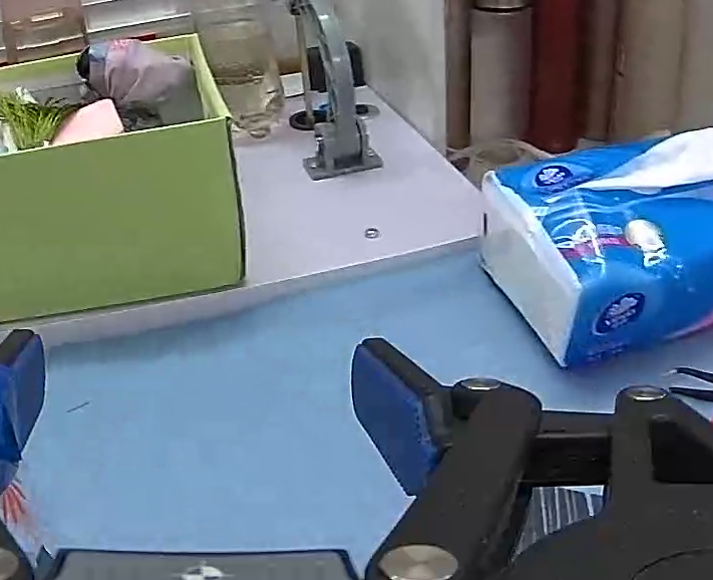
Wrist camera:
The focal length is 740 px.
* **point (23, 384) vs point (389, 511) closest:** point (23, 384)
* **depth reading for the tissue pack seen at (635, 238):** 30.9 cm
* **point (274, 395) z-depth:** 32.1 cm
